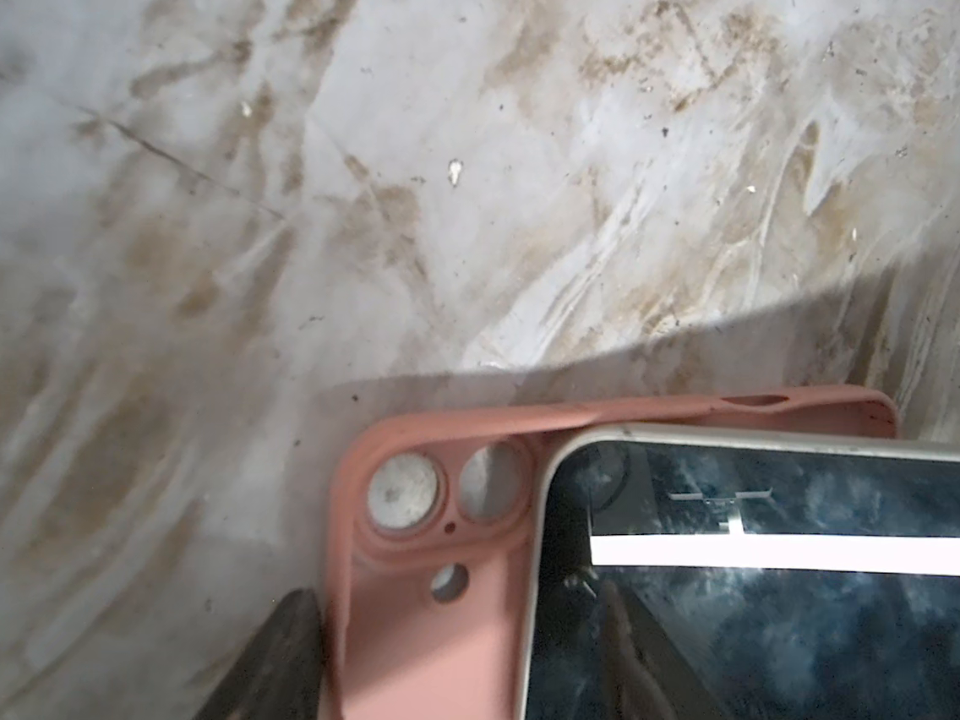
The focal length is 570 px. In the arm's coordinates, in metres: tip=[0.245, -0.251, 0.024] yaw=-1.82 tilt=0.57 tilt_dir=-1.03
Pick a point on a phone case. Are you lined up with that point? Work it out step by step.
Phone case: at (431, 664)
Going straight down, the gripper lands at: (436, 596)
Gap right in the picture ≈ -0.001 m
Gap up in the picture ≈ -0.012 m
Picture right, in the arm's axes = (cos(yaw), sin(yaw)) = (cos(-1.82), sin(-1.82)) = (-0.247, -0.969)
Picture up, in the arm's axes = (-sin(yaw), cos(yaw)) = (0.969, -0.247)
Move = gap right × picture right + gap up × picture up = -0.001 × (-0.247, -0.969) + (-0.012) × (0.969, -0.247) = (-0.011, 0.004) m
Goal = tip + move = (0.245, -0.251) + (-0.011, 0.004) = (0.234, -0.247) m
Length of the move = √((-0.011)² + 0.004²) = 0.012 m
Lined up (within 0.02 m)? 0.012 < 0.02, so yes
